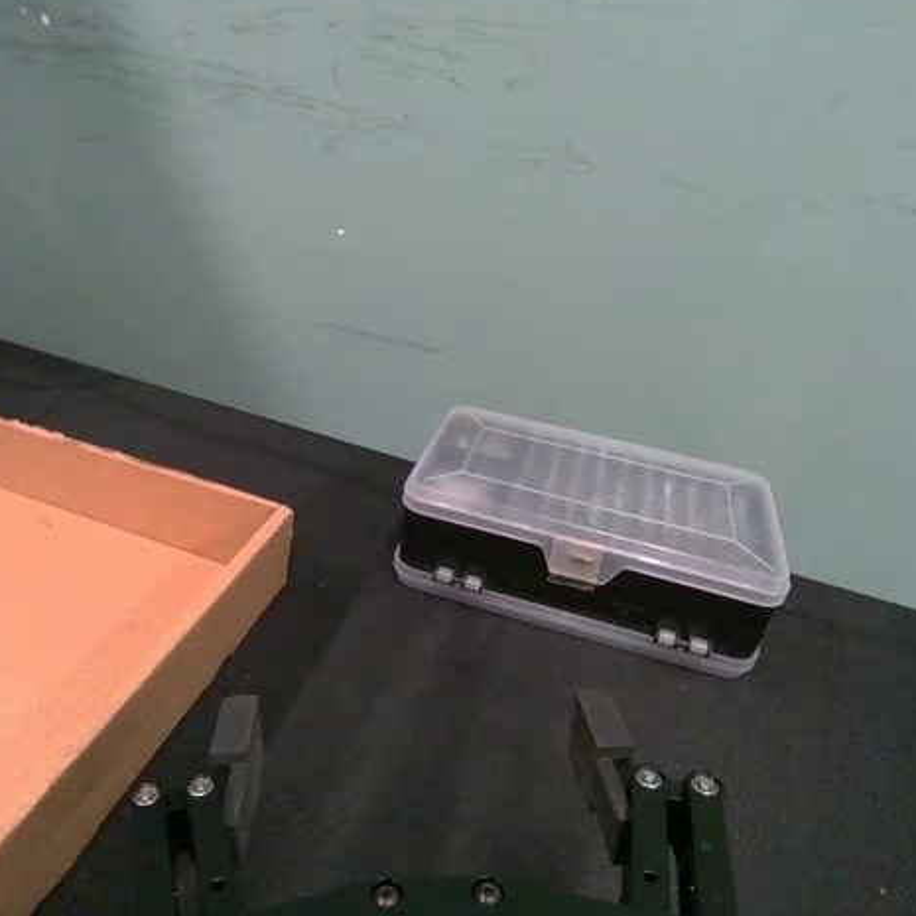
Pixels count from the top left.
- depth from camera for the box seen at x=625, y=544
No need to be exact.
- It's about 308 millimeters away.
- How much length does the box seen at x=625, y=544 have? No need to be exact.
- Maybe 152 millimeters.
